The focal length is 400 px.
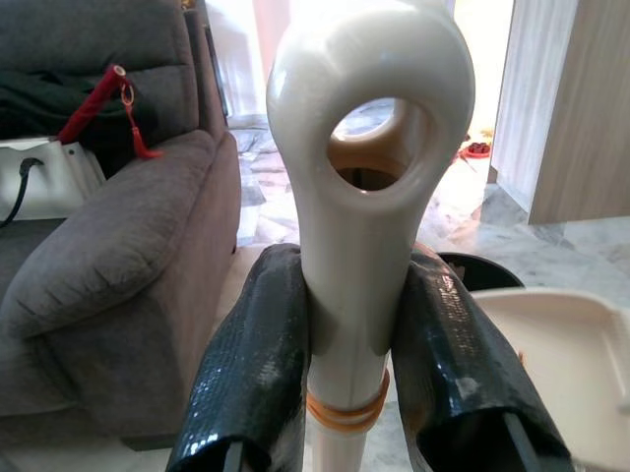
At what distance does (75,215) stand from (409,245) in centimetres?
85.6

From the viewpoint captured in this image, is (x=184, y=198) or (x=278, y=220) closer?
(x=184, y=198)

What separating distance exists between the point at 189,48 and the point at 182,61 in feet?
0.168

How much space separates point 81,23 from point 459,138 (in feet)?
3.977

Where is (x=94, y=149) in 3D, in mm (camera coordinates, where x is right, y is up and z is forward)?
(-540, 204, 975)

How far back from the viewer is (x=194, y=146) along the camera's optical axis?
3.424 feet

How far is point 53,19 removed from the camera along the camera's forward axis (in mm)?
987

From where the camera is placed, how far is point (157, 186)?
0.839m

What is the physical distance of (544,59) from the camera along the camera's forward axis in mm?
1361

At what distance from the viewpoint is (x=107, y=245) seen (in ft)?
2.108

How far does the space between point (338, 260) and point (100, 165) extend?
1092mm

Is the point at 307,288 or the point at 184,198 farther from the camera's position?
the point at 184,198

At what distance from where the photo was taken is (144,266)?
25.24 inches

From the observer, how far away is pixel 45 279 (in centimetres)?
62.3

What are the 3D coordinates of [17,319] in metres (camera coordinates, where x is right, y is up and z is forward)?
(-0.480, -0.137, 0.645)

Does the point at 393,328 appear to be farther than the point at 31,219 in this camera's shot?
No

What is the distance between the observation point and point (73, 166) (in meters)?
0.938

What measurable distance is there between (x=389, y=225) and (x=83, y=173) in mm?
1062

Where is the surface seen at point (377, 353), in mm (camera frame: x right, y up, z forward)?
(14, -27, 90)

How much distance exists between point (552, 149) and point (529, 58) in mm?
351

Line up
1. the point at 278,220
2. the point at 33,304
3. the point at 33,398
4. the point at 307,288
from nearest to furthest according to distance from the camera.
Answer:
1. the point at 307,288
2. the point at 33,304
3. the point at 33,398
4. the point at 278,220

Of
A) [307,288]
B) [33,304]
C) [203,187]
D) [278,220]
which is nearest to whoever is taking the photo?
[307,288]

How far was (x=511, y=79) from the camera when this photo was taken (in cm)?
158.7
